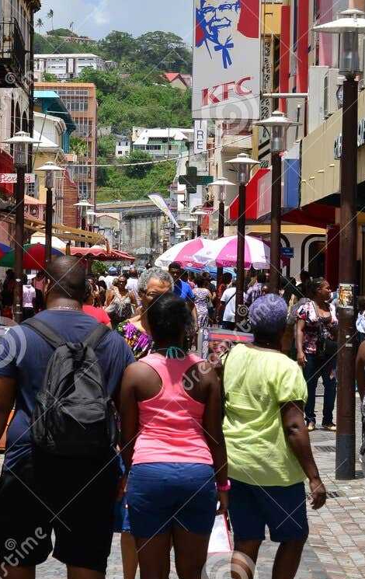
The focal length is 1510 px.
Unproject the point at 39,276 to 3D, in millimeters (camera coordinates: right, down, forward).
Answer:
(-3402, -313, 35669)

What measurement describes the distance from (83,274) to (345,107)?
7835 millimetres

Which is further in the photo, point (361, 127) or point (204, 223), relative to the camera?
point (204, 223)

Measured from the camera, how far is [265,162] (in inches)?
1594

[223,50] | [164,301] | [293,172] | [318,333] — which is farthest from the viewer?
[293,172]

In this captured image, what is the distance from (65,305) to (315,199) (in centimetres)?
1938

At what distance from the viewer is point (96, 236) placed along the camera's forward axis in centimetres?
5479

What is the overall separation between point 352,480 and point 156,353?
25.1ft

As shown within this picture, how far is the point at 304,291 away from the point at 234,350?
11613mm

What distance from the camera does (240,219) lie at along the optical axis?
28772 mm

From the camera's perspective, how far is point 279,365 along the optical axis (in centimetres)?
727

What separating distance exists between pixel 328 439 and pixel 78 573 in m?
10.5

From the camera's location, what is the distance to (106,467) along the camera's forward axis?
628 centimetres

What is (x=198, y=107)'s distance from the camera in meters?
26.1

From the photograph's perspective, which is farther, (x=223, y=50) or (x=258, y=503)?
(x=223, y=50)

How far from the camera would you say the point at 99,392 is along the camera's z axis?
6209mm

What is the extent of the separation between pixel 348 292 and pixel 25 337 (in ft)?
25.6

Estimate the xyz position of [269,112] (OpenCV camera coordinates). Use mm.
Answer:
(2102, -4303, 36618)

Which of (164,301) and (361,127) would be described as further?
(361,127)

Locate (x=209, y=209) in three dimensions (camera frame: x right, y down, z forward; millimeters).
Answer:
(1239, -3710, 69863)

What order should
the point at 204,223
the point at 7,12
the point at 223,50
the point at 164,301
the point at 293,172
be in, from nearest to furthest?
the point at 164,301 → the point at 223,50 → the point at 293,172 → the point at 7,12 → the point at 204,223

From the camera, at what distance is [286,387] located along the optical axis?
7.26 meters

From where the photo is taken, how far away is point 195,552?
6.40m
